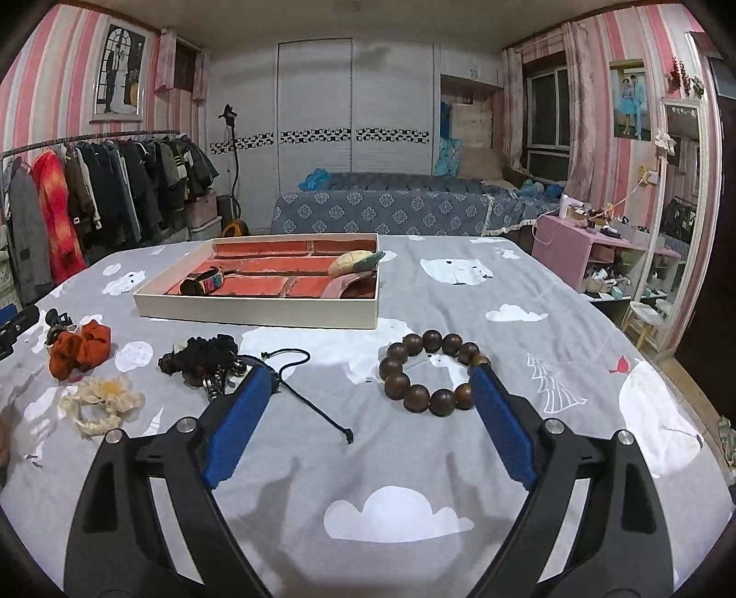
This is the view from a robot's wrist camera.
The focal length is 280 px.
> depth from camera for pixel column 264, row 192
3.32 m
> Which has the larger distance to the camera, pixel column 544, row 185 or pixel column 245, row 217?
Pixel column 245, row 217
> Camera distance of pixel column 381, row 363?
0.23 m
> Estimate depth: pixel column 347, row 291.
0.36 m
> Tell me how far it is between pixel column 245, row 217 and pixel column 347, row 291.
3.59 m
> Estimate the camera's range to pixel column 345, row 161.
3.24 m
